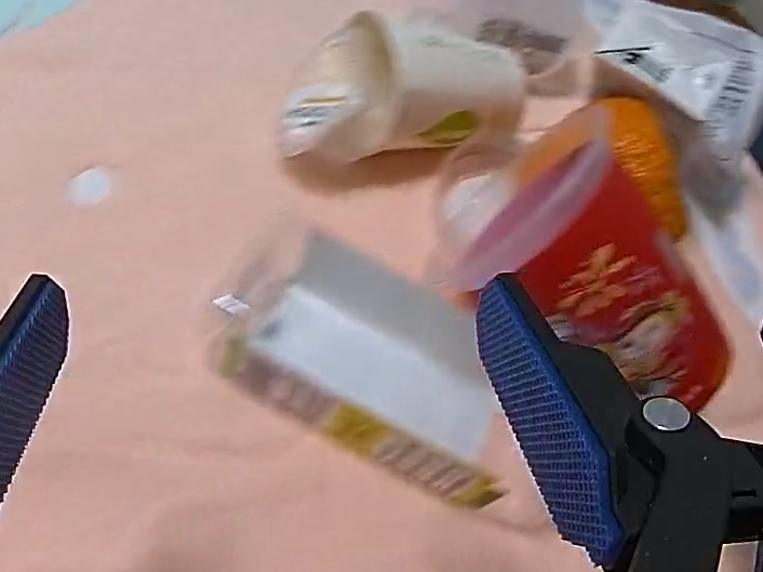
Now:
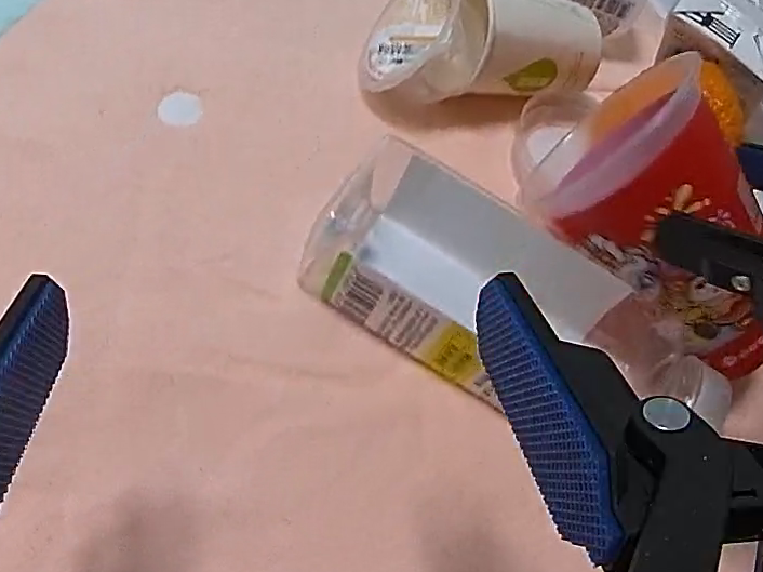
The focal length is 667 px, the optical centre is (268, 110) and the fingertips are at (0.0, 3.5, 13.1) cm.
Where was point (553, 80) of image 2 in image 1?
[475, 130]
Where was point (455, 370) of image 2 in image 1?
[360, 440]
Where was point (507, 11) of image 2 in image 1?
[420, 66]
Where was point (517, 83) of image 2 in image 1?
[435, 137]
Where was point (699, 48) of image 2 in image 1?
[623, 90]
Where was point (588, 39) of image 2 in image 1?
[509, 86]
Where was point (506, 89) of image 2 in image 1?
[424, 143]
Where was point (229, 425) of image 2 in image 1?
[131, 500]
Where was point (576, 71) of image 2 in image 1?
[500, 119]
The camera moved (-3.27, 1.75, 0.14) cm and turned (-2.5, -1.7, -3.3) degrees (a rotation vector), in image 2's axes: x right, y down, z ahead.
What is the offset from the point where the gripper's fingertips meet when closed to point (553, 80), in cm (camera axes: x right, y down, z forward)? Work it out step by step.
Match in image 1: (475, 130)
Lens distortion: too large to triangulate
Estimated depth ≈ 31.6 cm
Right of the camera ≈ 14.5 cm
Down from the camera ≈ -1.5 cm
Offset = (right, down, depth) − fingertips = (14.5, -1.5, 31.6) − (0.0, 3.5, 13.1) = (14.5, -5.0, 18.5) cm
If I closed now, would that point be between the fingertips? no
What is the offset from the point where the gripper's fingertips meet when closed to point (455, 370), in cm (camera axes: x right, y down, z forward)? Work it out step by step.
Match in image 1: (360, 440)
Lens distortion: too large to triangulate
Estimated depth ≈ 20.9 cm
Right of the camera ≈ 6.4 cm
Down from the camera ≈ 8.9 cm
Offset = (right, down, depth) − fingertips = (6.4, 8.9, 20.9) − (0.0, 3.5, 13.1) = (6.4, 5.4, 7.8) cm
If I closed now, would that point be between the fingertips? no
